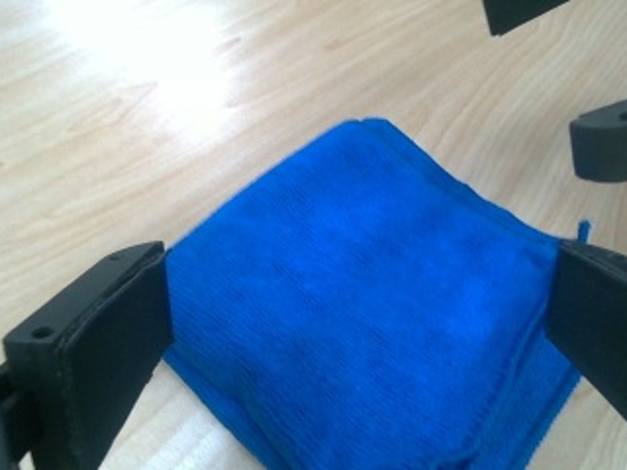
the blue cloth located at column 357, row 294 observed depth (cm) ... 17.4
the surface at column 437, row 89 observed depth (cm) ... 28.1
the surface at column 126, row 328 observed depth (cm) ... 7.4
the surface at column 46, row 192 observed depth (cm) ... 21.5
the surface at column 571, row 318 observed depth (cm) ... 8.8
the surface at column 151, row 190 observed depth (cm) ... 21.9
